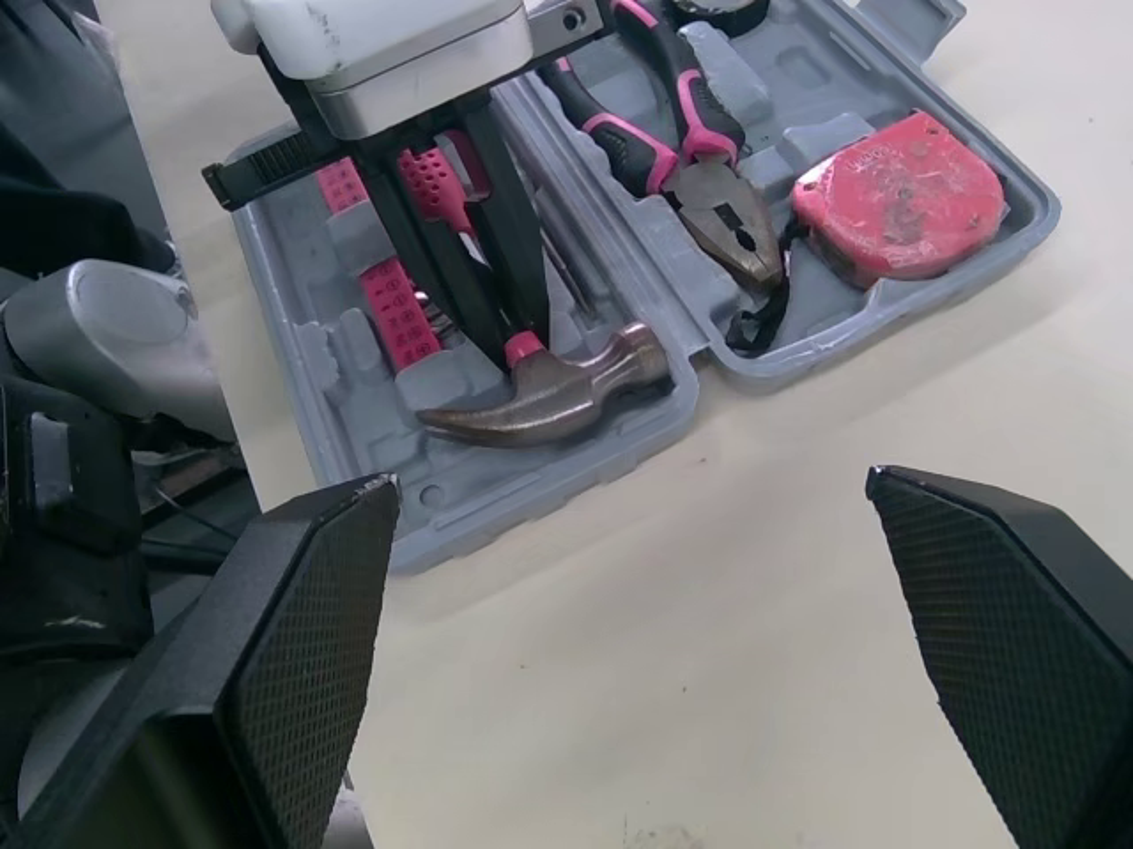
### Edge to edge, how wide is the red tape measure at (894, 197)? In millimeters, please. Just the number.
58

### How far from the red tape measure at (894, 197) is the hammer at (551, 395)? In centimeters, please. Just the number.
12.9

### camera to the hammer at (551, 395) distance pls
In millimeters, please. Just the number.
219

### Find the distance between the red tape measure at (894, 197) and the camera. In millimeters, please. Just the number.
227

